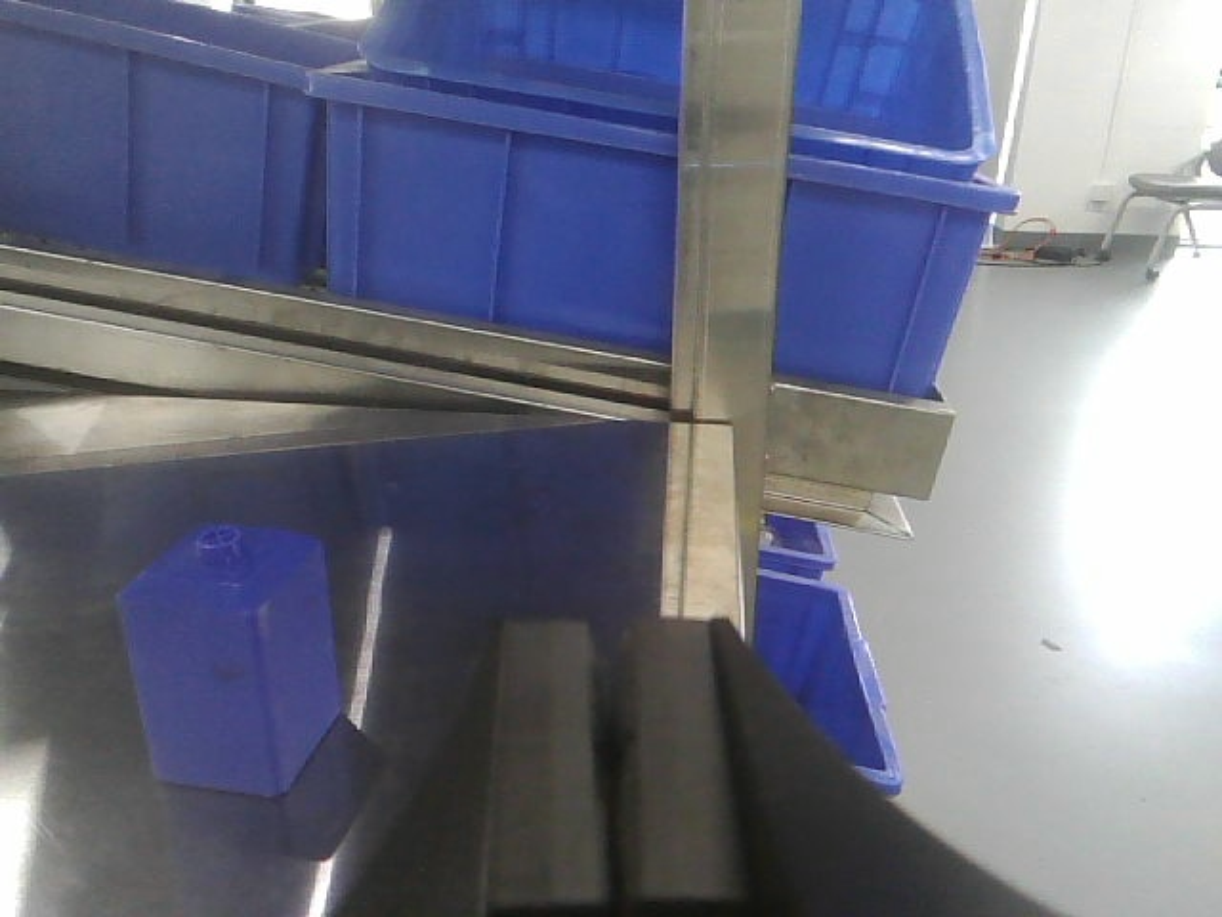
What would the similar blue block at pixel (x=226, y=619) measure tip to tip? A rough figure will do. Tell me briefly.
I make the similar blue block at pixel (x=226, y=619) about 0.08 meters.
What's the spatial distance between the blue bin at pixel (x=163, y=125) and the similar blue block at pixel (x=226, y=619)? A rough figure will do. Tell me briefly.
0.55 meters
I'm trying to figure out if the similar blue block at pixel (x=226, y=619) or the blue bin at pixel (x=163, y=125) is closer to the camera. Which? Tell me briefly.
Looks like the similar blue block.
